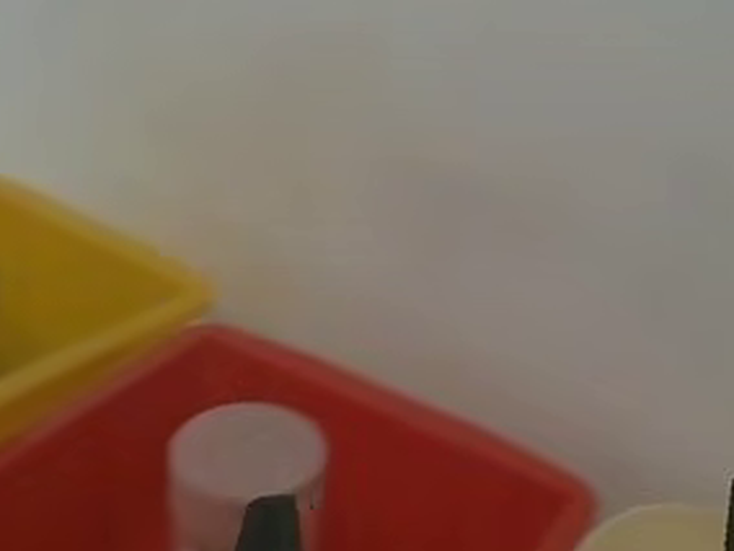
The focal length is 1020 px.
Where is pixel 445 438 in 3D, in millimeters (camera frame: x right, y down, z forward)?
(29, 59, 365)

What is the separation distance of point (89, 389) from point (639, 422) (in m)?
0.214

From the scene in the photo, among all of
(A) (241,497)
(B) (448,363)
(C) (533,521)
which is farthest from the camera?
(B) (448,363)

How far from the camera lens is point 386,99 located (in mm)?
431

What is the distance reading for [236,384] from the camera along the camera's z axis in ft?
1.323

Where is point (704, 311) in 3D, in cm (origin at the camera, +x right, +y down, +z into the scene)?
(12.9, 1.4, 37.6)

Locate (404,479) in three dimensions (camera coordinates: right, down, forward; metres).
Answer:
(0.014, 0.076, 0.379)

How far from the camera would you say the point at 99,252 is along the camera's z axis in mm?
458

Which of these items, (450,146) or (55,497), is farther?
(450,146)

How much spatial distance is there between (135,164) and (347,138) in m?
0.138

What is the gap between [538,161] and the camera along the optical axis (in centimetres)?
39.8

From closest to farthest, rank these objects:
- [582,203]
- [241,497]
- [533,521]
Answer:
[241,497] < [533,521] < [582,203]

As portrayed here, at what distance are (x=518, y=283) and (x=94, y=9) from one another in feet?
0.833

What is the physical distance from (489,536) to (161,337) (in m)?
0.150

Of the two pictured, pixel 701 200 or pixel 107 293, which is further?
pixel 107 293

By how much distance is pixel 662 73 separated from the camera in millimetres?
356

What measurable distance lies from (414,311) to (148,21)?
0.187 meters

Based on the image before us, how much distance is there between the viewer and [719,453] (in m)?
0.391

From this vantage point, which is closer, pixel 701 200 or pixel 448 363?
pixel 701 200

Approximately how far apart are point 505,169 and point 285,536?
26.5 cm

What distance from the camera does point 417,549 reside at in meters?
0.385

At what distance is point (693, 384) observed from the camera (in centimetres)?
38.8

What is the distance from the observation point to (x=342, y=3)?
0.427 meters
